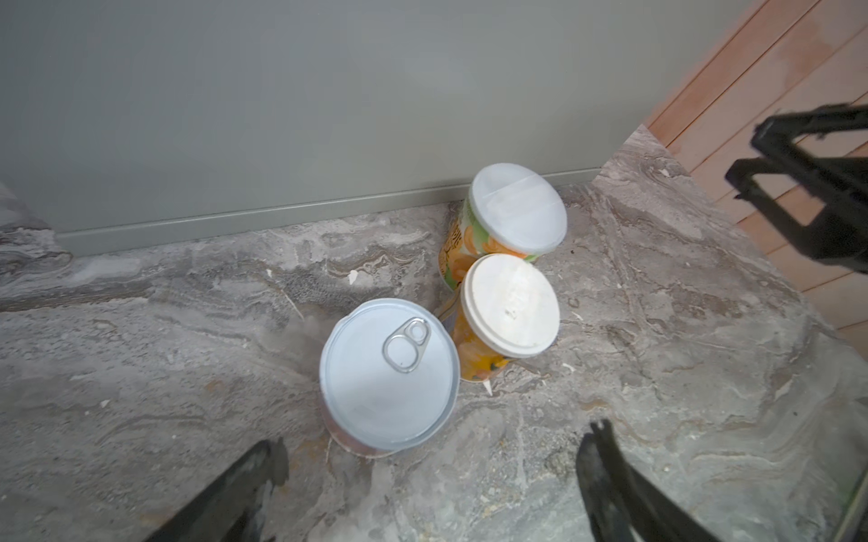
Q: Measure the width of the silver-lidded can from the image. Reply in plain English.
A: It measures about 7.4 cm.
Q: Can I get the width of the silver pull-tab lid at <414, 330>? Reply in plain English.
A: It measures about 2.0 cm.
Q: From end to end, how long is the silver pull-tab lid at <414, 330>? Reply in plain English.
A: Around 3.2 cm, longest side.
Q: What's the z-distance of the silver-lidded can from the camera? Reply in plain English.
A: Roughly 16.4 cm from the viewpoint.
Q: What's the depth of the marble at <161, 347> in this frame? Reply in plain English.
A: Approximately 19.1 cm.
